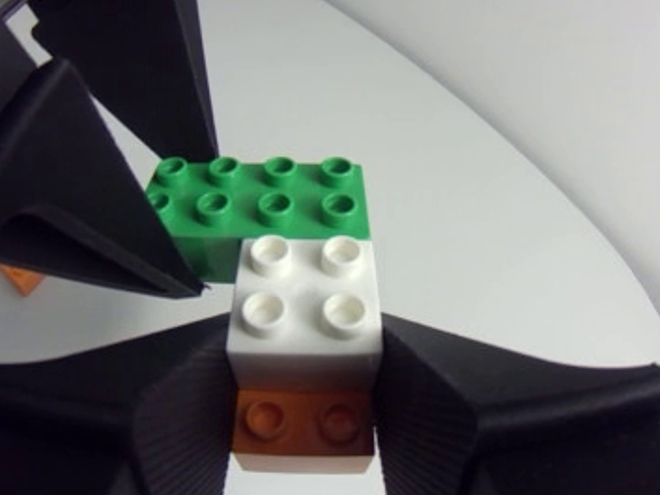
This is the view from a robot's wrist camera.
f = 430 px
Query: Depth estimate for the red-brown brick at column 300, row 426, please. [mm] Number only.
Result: 91
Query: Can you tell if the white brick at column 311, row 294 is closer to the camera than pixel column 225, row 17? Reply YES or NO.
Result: YES.
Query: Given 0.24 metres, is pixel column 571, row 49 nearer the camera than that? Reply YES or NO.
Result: NO.
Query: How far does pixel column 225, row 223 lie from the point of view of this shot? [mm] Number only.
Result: 109
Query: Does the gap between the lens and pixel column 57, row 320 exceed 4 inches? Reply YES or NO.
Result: YES.
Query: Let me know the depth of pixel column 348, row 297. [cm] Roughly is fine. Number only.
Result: 9
